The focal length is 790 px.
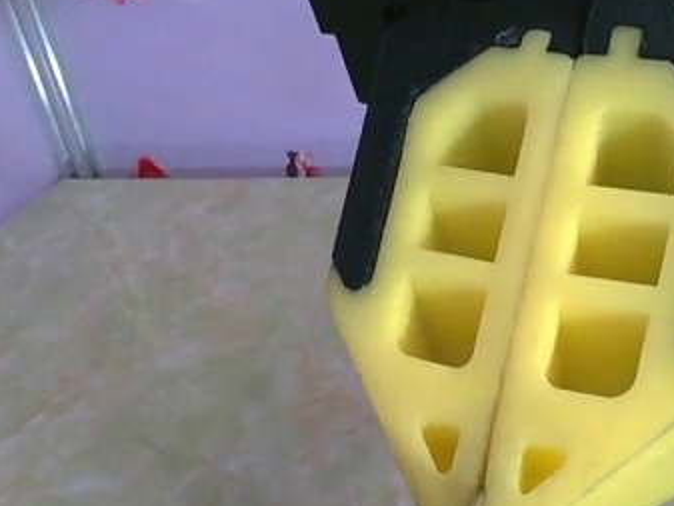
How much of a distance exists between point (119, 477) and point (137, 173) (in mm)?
508

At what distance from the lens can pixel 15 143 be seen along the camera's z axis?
819 mm

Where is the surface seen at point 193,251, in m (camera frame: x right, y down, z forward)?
(-0.114, 0.000, 0.660)

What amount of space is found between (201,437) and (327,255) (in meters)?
0.21

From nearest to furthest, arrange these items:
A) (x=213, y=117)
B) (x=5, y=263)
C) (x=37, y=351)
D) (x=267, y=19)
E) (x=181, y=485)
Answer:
(x=181, y=485), (x=37, y=351), (x=5, y=263), (x=267, y=19), (x=213, y=117)

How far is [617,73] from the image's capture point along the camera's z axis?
0.304 ft

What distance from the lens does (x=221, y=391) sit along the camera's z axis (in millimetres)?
485

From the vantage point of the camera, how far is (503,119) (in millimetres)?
100

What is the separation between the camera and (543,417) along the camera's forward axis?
85mm

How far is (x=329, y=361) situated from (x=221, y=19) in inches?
16.09

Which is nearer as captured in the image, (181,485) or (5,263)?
(181,485)

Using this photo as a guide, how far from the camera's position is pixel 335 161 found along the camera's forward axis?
0.81m

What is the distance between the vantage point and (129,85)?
0.84 m

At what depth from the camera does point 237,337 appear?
0.53m

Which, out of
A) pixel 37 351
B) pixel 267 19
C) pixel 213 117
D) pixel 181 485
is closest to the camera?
pixel 181 485

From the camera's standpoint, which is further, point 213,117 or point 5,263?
point 213,117

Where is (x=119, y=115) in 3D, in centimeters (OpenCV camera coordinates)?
(-22.0, -13.9, 85.7)

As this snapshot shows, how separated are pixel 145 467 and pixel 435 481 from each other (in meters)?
0.38

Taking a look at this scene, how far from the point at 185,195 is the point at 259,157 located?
101 millimetres

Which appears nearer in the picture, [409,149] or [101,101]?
[409,149]

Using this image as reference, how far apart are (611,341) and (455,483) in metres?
0.03

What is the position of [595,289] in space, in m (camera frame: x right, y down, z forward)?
(0.030, 0.004, 0.087)

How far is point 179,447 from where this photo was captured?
1.463ft
